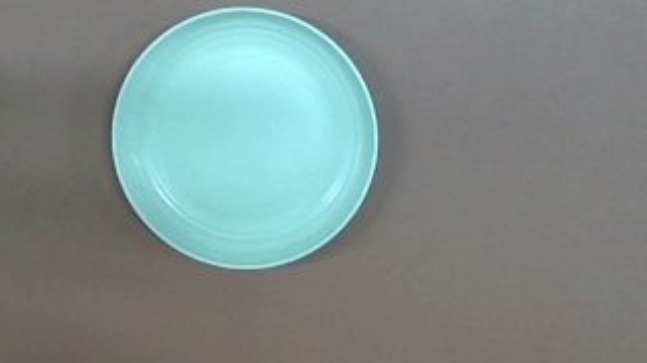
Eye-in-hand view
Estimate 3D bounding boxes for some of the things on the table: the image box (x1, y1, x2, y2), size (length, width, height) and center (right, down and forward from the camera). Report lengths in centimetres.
turquoise plate: [112, 8, 378, 269]; [19.2, 19.2, 1.9]; [-5.8, -3.2, 59.3] cm

